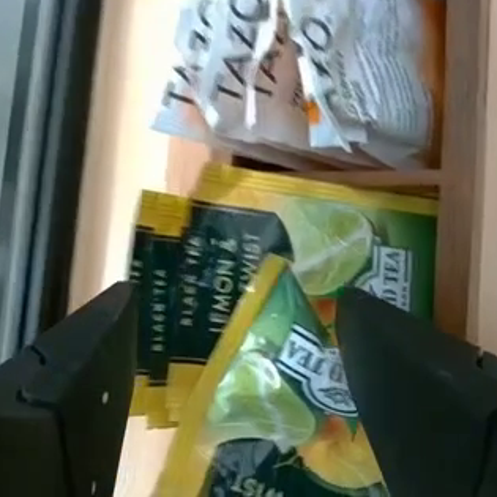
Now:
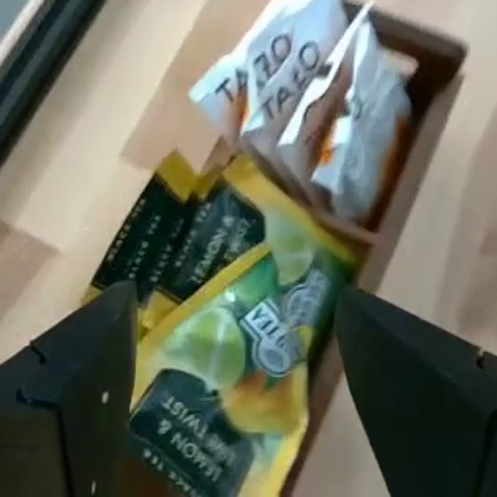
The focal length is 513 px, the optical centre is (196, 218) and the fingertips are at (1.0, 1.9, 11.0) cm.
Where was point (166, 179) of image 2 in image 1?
[150, 225]
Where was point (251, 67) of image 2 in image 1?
[189, 53]
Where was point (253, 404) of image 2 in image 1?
[348, 452]
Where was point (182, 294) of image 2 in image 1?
[204, 353]
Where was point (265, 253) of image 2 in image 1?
[280, 269]
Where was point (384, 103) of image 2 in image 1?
out of view
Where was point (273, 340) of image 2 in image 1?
[324, 375]
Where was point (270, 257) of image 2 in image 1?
[289, 272]
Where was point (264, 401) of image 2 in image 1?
[358, 446]
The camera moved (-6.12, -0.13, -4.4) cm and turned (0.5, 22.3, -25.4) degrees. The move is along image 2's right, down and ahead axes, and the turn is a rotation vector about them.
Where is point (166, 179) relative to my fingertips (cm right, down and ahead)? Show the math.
Same point in image 1: (150, 225)
Lens distortion: small
Corrected for the turn = (150, 225) rotated by (-0.5, -22.3, 25.4) degrees = (-62, 160)
Disparity in x = -62 − 166 = -228 px
Pixels from centre = -62 − 196 = -258 px
Depth = (focal length × move right − pixels from centre × move ahead) / disparity = (513 × (-6.12) − (-258) × (-4.4)) / (-228) = (-3139.56 − 1135.2) / (-228) = -4274.76 / (-228) = 18.7 cm
Right of the camera = (x − centre x) × depth / focal length = (166 − 196) × 18.7 / 513 = -1.1 cm
Down from the camera = (y − centre y) × depth / focal length = (179 − 218) × 18.7 / 513 = -1.4 cm
From the fingertips = (right, down, depth) − fingertips = (-1.1, -1.4, 18.7) − (1.0, 1.9, 11.0) = (-2.1, -3.3, 7.7) cm
Would closing now pinch that exact spot? no
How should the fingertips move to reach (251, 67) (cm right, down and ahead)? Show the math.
Same point in image 1: (189, 53)
Lens distortion: small
Corrected for the turn = (189, 53) rotated by (-0.5, -22.3, 25.4) degrees = (63, 17)
Disparity in x = 63 − 251 = -188 px
Pixels from centre = 63 − 196 = -133 px
Depth = (focal length × move right − pixels from centre × move ahead) / disparity = (513 × (-6.12) − (-133) × (-4.4)) / (-188) = (-3139.56 − 585.2) / (-188) = -3724.76 / (-188) = 19.8 cm
Right of the camera = (x − centre x) × depth / focal length = (251 − 196) × 19.8 / 513 = 2.1 cm
Down from the camera = (y − centre y) × depth / focal length = (67 − 218) × 19.8 / 513 = -5.8 cm
From the fingertips = (right, down, depth) − fingertips = (2.1, -5.8, 19.8) − (1.0, 1.9, 11.0) = (1.1, -7.7, 8.8) cm
Would closing now pinch that exact spot? no
